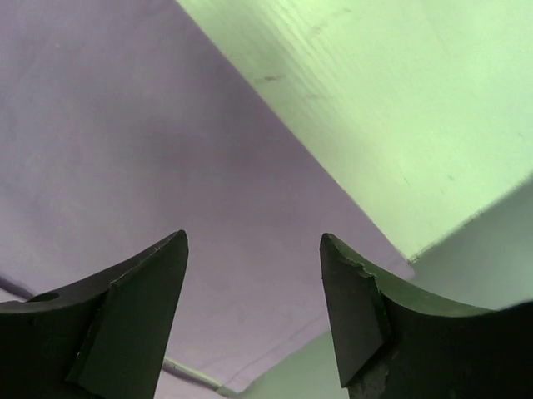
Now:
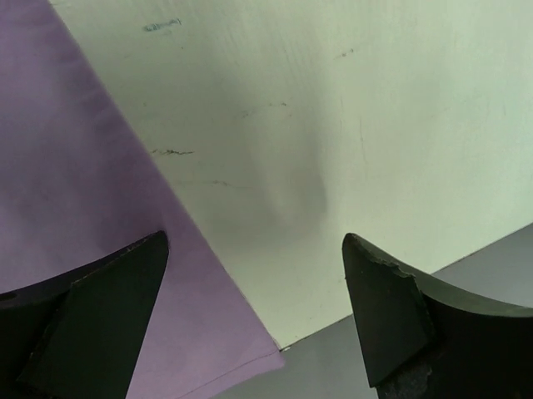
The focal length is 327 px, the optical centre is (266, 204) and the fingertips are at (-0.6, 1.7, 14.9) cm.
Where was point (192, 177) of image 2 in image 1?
[288, 96]
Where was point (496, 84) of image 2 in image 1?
out of view
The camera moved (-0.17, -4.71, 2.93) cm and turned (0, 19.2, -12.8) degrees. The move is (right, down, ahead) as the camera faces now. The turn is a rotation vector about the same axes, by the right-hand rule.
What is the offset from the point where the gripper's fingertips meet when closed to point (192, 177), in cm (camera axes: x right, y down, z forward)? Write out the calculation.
Match in image 1: (288, 96)
Lens distortion: small
Without the rotation = (288, 96) rotated by (0, -19.2, 12.8) degrees = (202, 89)
Parallax in y = 89 - 177 = -88 px
Pixels from centre = 89 - 204 = -115 px
Depth = (focal length · move down - pixels from centre · move ahead) / parallax = (327 · (-4.71) - (-115) · 2.93) / (-88) = (-1540.17 - (-336.95)) / (-88) = -1203.22 / (-88) = 13.7 cm
Right of the camera = (x - centre x) · depth / focal length = (192 - 266) · 13.7 / 327 = -3.1 cm
Down from the camera = (y - centre y) · depth / focal length = (177 - 204) · 13.7 / 327 = -1.1 cm
Offset = (right, down, depth) - fingertips = (-3.1, -1.1, 13.7) - (-0.6, 1.7, 14.9) = (-2.5, -2.8, -1.2) cm
If I closed now, would that point be between the fingertips? no
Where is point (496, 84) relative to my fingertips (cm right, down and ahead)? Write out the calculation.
Match in image 1: out of view, so can't triangulate
Depth ≈ 15.6 cm
Right of the camera = (x - centre x) · depth / focal length = (496 - 266) · 15.6 / 327 = 11.0 cm
Down from the camera = (y - centre y) · depth / focal length = (84 - 204) · 15.6 / 327 = -5.7 cm
Offset = (right, down, depth) - fingertips = (11.0, -5.7, 15.6) - (-0.6, 1.7, 14.9) = (11.6, -7.4, 0.7) cm
If I closed now, would that point be between the fingertips? no
